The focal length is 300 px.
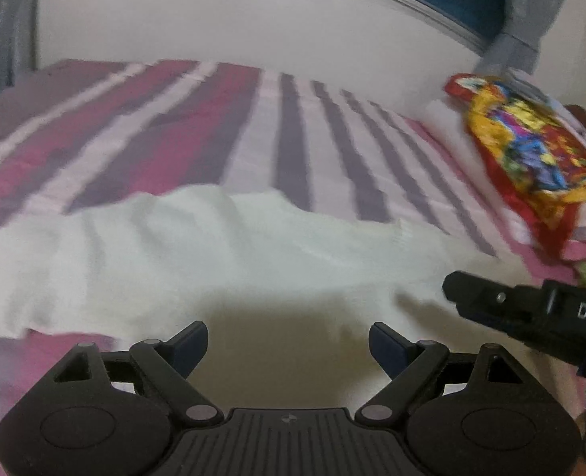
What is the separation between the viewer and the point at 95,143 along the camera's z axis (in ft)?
1.099

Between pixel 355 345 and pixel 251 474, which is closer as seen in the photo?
pixel 251 474

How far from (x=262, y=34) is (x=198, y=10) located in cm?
23.3

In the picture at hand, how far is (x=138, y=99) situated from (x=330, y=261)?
505 mm

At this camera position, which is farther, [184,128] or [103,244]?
[184,128]

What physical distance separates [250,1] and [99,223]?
89.7 cm

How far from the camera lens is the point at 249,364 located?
0.571 feet

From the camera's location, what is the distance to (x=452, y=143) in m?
0.697

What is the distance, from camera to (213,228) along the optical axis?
255 mm

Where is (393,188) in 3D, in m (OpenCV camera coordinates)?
(0.153, -0.077, 0.438)

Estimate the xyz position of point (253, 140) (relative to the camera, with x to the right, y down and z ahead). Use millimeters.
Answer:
(-60, -148, 436)

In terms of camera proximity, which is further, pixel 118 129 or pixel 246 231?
pixel 118 129

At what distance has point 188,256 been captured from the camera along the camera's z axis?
0.224 meters

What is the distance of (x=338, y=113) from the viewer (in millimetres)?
682

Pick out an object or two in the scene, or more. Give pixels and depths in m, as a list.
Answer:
- striped bed (290,138): 0.476 m

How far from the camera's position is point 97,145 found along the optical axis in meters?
0.332

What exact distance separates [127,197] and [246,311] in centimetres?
17.6

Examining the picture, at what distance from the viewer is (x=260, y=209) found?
293 millimetres
